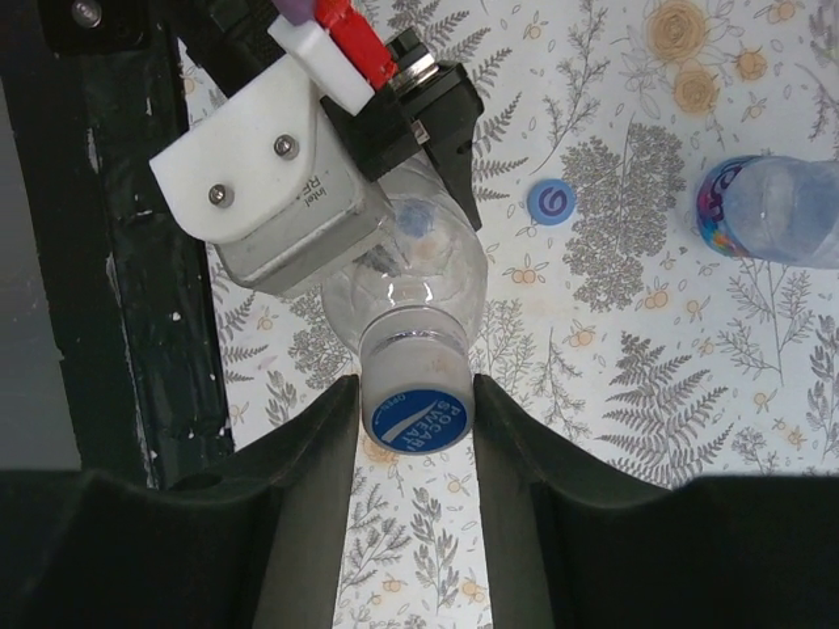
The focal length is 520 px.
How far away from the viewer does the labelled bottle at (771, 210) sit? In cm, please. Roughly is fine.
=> 26 cm
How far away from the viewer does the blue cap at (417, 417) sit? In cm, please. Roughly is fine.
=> 13 cm
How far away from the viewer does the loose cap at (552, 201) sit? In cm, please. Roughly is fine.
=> 35 cm
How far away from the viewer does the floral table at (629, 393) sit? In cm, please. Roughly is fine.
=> 38 cm
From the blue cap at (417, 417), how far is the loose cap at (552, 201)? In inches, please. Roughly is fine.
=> 10 in
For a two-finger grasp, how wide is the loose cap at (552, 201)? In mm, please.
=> 32 mm
